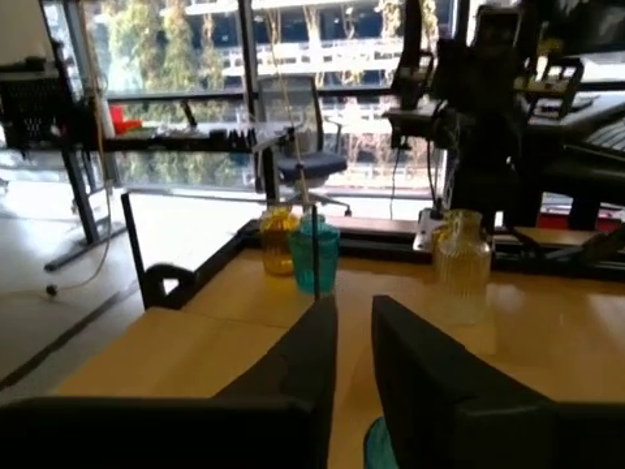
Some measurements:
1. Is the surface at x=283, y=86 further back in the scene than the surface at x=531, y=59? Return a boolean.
true
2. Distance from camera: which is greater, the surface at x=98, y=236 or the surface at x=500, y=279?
the surface at x=98, y=236
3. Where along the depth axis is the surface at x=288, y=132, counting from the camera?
about 2.19 meters
